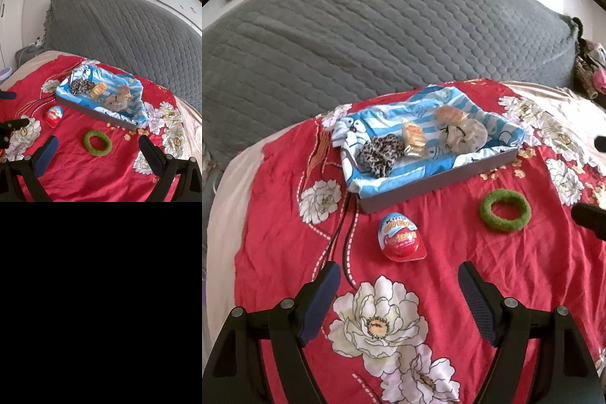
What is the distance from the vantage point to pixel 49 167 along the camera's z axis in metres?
0.18

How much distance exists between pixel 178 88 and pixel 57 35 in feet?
3.32

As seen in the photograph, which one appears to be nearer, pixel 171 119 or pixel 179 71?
pixel 171 119

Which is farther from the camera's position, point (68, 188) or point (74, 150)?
point (74, 150)

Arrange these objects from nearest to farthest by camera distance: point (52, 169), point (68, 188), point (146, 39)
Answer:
point (68, 188)
point (52, 169)
point (146, 39)

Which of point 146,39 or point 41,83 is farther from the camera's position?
point 146,39

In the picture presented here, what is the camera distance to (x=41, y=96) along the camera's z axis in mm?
326

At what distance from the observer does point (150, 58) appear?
1.781 ft

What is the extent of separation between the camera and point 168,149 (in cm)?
25.6

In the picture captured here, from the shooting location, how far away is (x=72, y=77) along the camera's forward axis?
381 mm

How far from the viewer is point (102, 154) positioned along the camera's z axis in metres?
0.22

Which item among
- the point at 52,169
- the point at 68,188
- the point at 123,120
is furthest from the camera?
the point at 123,120

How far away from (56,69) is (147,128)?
1.606ft

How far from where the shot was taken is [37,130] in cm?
25.0

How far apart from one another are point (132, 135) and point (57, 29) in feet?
2.75

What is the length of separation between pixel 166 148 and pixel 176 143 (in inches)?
2.68

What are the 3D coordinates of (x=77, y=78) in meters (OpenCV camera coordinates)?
(-0.100, -0.095, 0.400)

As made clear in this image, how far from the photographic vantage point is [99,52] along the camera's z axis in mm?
615

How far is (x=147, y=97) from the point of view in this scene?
0.43 metres

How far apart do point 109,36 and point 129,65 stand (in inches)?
9.16

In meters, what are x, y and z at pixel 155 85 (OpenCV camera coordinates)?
(0.321, -0.094, 0.517)

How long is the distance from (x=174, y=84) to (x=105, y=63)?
0.53 meters

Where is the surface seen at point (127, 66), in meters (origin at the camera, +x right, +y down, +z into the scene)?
(0.178, -0.231, 0.620)
